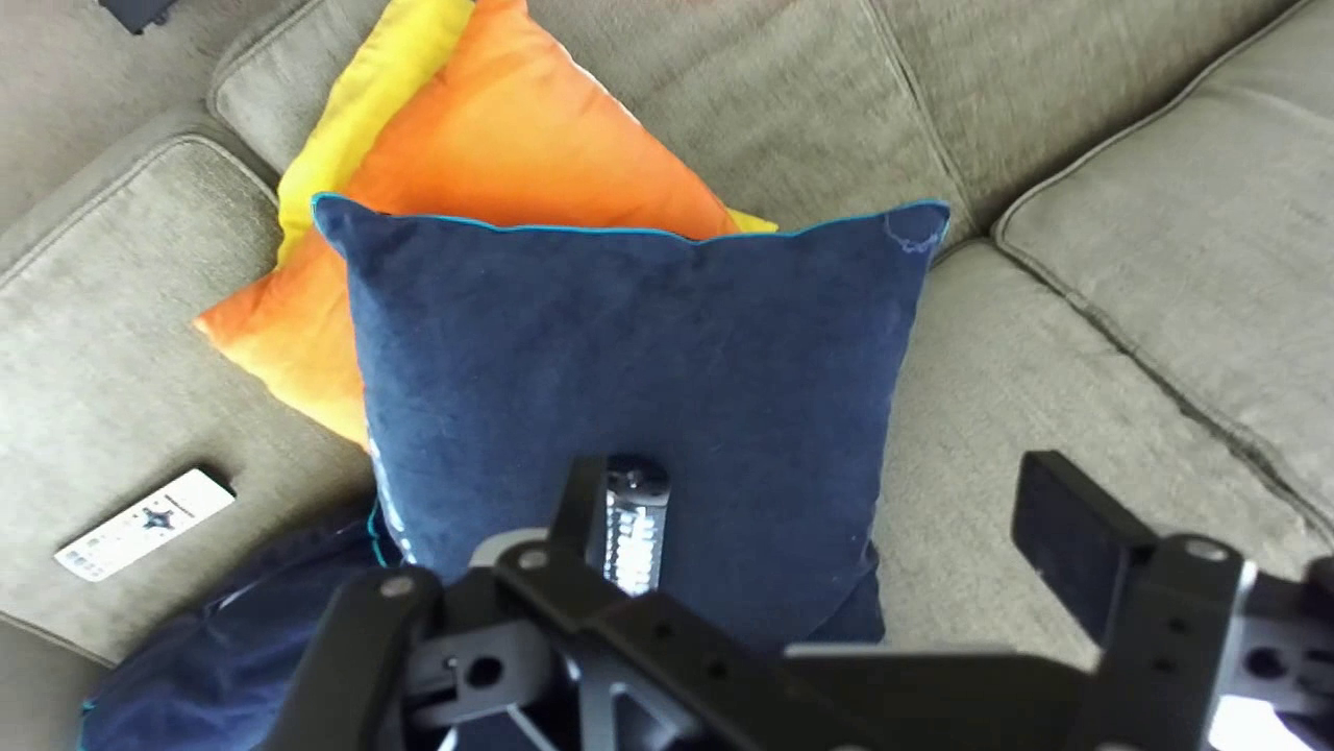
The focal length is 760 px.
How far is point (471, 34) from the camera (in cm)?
55.0
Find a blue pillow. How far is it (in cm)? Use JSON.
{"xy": [563, 342], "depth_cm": 49.0}
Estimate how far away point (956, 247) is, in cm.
86.2
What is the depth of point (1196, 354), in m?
0.660
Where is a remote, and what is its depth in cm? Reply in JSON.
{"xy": [192, 497], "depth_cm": 80.2}
